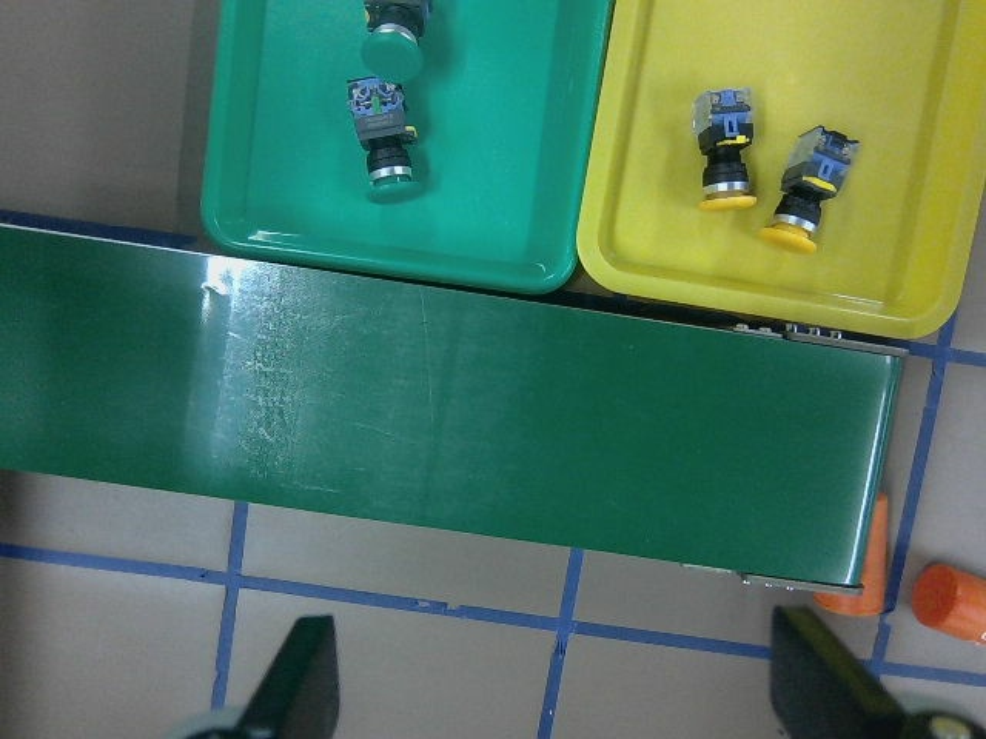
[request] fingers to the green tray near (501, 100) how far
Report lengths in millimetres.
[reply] 415
